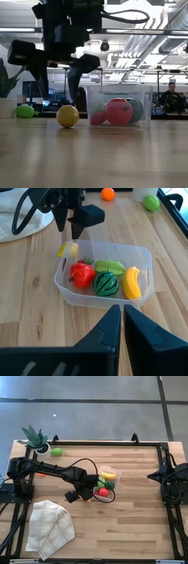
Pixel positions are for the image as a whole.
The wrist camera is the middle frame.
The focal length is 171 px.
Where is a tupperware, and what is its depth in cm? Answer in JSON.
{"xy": [143, 256], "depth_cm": 42.5}
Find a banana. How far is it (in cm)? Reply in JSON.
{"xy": [132, 283], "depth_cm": 39.0}
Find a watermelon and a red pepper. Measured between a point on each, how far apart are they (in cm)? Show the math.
Watermelon: pixel (106, 284), depth ~ 37.6 cm
Red pepper: pixel (81, 273), depth ~ 38.4 cm
Difference in the image plane ~ 6.3 cm
Depth difference = 38.4 - 37.6 = 0.8 cm
Total distance = sqrt(difference in the image plane**2 + depth difference**2) = sqrt(6.3**2 + 0.8**2) = 6.4 cm
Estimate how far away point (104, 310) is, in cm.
38.9
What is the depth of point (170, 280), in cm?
46.0
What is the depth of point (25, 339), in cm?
33.6
